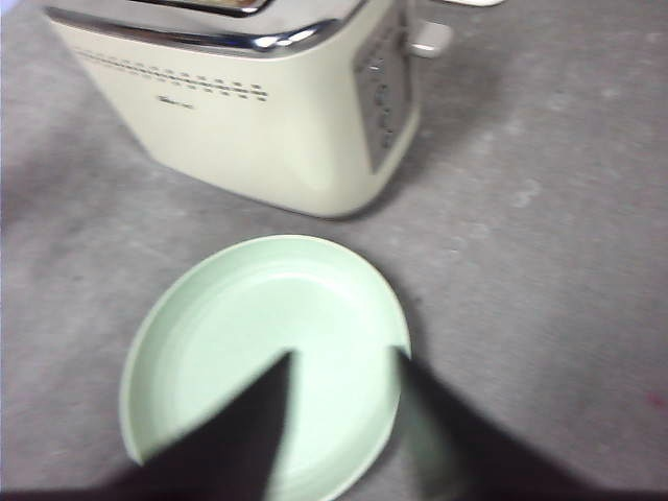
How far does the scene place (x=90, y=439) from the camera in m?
0.344

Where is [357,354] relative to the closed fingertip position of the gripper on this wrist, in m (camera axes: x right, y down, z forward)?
(0.010, 0.046, 0.214)

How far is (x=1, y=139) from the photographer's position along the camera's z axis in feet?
1.821

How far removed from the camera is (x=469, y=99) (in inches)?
17.77

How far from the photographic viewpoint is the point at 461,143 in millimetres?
425

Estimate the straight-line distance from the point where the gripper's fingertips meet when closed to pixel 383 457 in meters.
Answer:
0.209

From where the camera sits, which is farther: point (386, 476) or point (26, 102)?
point (26, 102)

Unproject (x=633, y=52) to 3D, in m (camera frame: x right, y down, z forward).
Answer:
(0.273, -0.185, 0.443)

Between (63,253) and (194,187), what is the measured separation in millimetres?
135

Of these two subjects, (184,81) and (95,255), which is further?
(95,255)

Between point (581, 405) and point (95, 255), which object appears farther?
point (95, 255)

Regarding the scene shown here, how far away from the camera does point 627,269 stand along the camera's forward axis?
33.7 centimetres

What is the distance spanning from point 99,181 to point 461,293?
1.239 ft

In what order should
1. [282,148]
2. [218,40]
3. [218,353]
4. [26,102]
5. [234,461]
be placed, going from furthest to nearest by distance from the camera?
[26,102], [218,353], [282,148], [218,40], [234,461]

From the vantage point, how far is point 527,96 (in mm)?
439

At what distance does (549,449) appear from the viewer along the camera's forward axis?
0.943 ft

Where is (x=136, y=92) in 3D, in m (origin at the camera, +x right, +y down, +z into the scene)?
(-0.151, -0.115, 0.347)

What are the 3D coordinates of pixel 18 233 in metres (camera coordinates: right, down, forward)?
(-0.320, -0.016, 0.466)

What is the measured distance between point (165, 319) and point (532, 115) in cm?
35.9

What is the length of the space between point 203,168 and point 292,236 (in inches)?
4.13

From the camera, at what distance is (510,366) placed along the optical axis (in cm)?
31.7

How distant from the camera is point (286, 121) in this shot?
0.976ft

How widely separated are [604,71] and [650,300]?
0.233 m

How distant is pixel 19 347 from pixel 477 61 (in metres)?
0.496

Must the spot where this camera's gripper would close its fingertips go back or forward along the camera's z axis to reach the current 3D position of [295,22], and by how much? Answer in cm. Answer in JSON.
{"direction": "forward", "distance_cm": 13.0}

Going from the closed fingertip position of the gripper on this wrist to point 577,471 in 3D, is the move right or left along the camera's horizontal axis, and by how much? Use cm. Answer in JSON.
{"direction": "right", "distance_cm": 13.8}

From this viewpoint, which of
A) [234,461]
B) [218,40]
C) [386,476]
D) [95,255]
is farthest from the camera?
[95,255]
